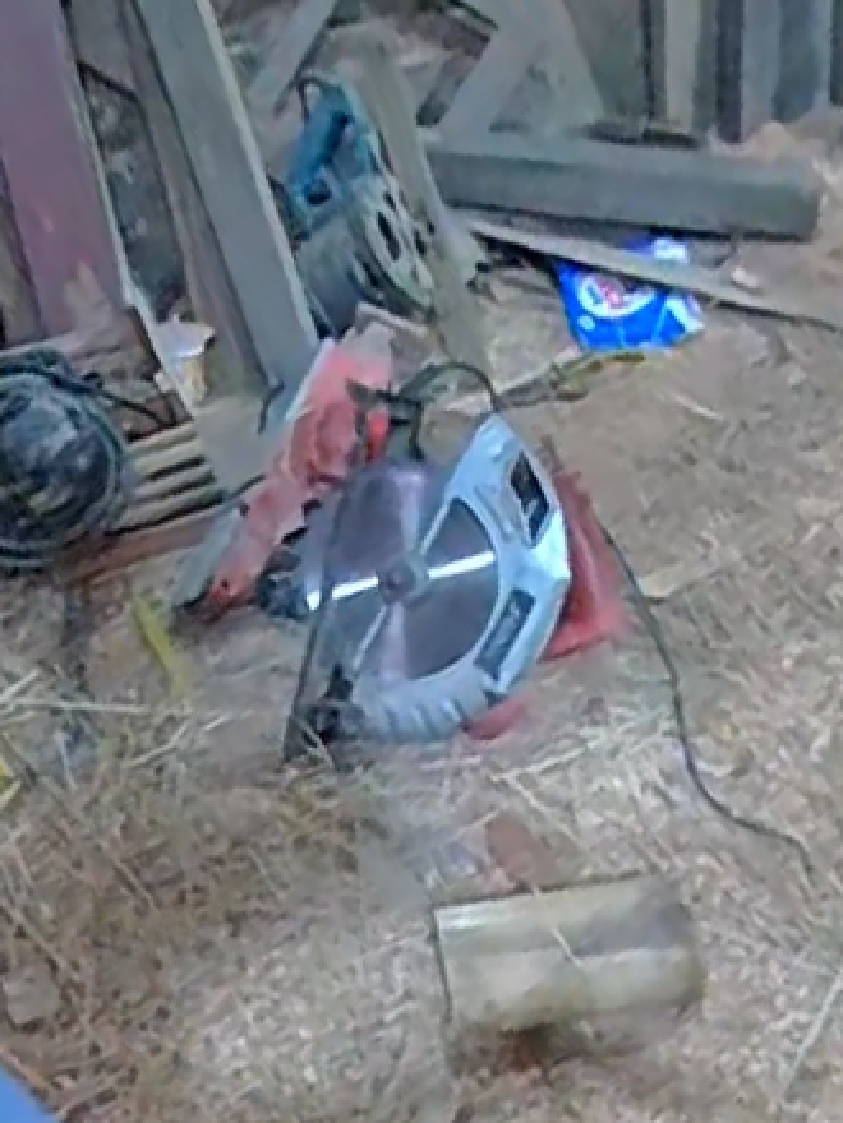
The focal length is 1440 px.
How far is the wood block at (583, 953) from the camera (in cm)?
93.6
